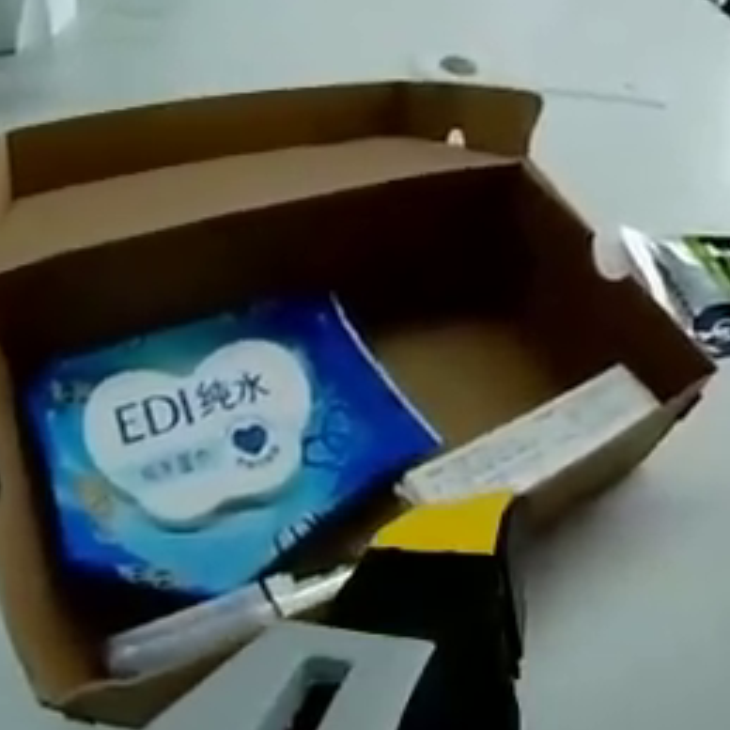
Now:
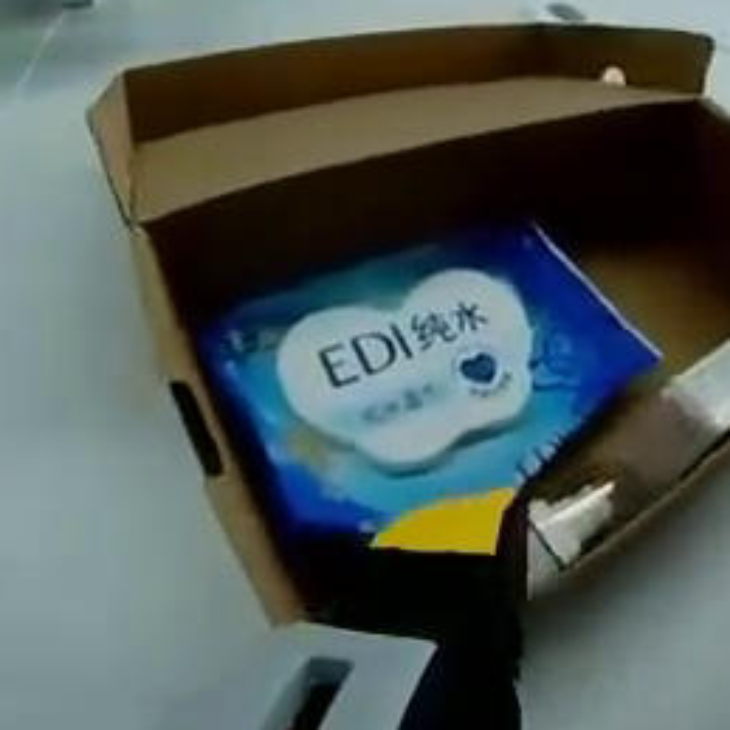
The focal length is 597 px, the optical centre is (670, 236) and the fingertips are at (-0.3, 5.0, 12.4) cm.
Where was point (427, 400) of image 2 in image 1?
[198, 465]
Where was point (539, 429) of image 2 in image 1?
[298, 505]
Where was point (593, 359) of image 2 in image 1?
[367, 439]
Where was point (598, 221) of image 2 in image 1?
[417, 291]
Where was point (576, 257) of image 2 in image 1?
[366, 333]
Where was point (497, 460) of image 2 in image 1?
[259, 530]
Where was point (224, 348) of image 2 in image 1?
[44, 397]
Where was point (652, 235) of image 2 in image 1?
[466, 307]
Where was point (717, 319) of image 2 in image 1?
[508, 404]
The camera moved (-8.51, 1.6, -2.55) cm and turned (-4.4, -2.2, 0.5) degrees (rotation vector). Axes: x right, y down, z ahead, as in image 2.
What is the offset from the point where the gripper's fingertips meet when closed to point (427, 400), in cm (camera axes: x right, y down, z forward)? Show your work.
Match in image 1: (198, 465)
Lens distortion: too large to triangulate
Depth ≈ 20.5 cm
Right of the camera ≈ -9.1 cm
Down from the camera ≈ 6.2 cm
From the fingertips = (right, down, depth) - fingertips = (-9.1, 6.2, 20.5) - (-0.3, 5.0, 12.4) = (-8.8, 1.2, 8.1) cm
Would the fingertips close on that exact spot? no
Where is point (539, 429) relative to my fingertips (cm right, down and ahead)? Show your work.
Match in image 1: (298, 505)
Lens distortion: too large to triangulate
Depth ≈ 22.2 cm
Right of the camera ≈ -5.1 cm
Down from the camera ≈ 7.6 cm
From the fingertips = (right, down, depth) - fingertips = (-5.1, 7.6, 22.2) - (-0.3, 5.0, 12.4) = (-4.8, 2.6, 9.8) cm
Would the fingertips close on that exact spot? no
